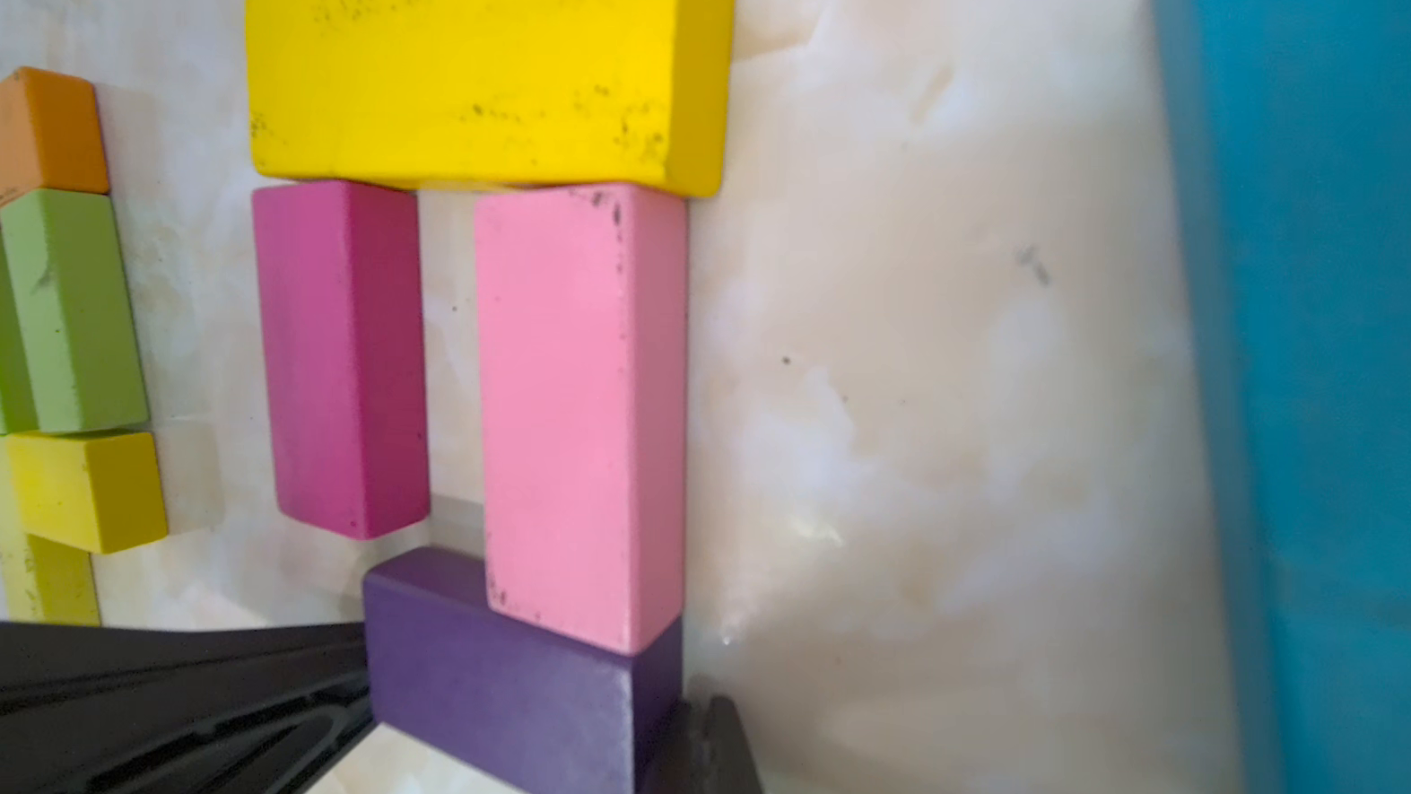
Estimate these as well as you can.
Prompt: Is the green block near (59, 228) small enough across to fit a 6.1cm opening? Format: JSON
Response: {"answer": true}

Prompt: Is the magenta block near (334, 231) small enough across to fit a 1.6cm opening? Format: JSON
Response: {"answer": false}

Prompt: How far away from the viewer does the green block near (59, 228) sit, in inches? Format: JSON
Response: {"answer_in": 6.3}

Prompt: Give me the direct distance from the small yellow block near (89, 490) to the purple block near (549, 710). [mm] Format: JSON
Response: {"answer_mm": 167}

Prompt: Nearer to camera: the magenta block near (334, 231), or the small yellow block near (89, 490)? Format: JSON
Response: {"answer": "magenta block"}

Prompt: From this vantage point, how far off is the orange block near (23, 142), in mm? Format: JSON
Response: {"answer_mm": 159}

